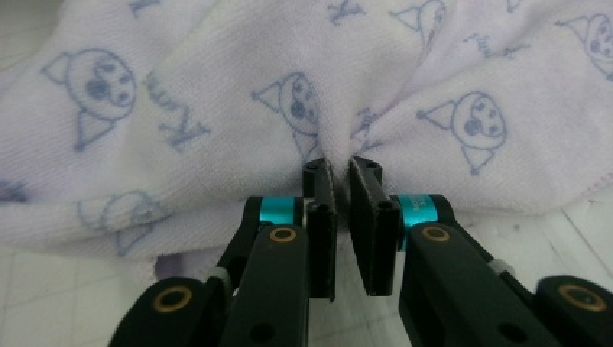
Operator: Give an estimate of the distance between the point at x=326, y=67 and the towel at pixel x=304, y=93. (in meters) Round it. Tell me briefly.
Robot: roughly 0.01 metres
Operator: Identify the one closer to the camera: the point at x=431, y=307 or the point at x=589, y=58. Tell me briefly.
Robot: The point at x=431, y=307.
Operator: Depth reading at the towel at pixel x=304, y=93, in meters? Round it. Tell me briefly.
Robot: Approximately 0.11 metres.
